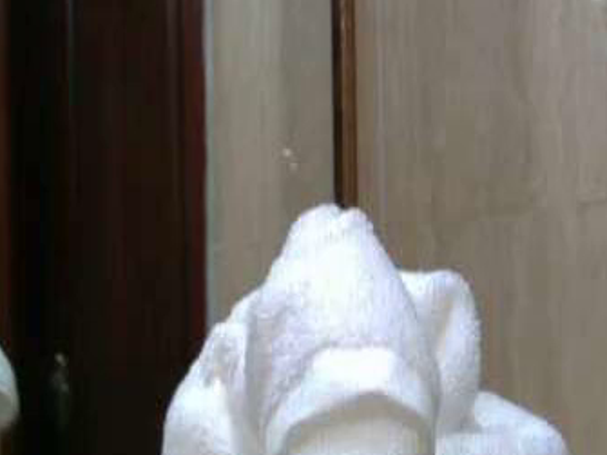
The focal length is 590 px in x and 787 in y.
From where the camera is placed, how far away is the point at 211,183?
3.627 ft

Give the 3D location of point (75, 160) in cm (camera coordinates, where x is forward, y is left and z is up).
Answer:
(156.2, 59.2, 12.7)

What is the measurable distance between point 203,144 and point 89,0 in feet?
2.096

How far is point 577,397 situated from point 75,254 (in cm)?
125.1

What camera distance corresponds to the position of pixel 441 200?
0.831m

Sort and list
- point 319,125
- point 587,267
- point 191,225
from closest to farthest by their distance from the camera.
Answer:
1. point 587,267
2. point 319,125
3. point 191,225

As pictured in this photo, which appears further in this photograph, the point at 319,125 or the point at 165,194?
the point at 165,194

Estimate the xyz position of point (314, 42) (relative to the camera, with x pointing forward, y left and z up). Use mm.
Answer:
(985, -18, 220)

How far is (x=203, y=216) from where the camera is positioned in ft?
3.683

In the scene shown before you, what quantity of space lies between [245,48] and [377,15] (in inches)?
10.62

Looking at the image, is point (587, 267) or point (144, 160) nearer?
point (587, 267)

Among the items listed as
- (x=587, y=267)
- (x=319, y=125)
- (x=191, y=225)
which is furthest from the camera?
(x=191, y=225)

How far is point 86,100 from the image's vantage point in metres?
1.549

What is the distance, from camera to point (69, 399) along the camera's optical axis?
150.0 cm

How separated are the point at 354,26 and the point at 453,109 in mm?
175

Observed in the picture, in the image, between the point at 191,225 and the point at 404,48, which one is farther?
the point at 191,225

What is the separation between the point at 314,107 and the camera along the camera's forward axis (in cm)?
97.6

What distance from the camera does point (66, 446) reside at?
148.7 centimetres

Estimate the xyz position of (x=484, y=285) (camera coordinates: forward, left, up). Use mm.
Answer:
(777, -240, -58)

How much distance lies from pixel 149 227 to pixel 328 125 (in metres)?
0.581

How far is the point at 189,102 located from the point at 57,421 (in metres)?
0.715

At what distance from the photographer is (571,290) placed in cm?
71.2

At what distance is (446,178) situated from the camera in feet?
2.718
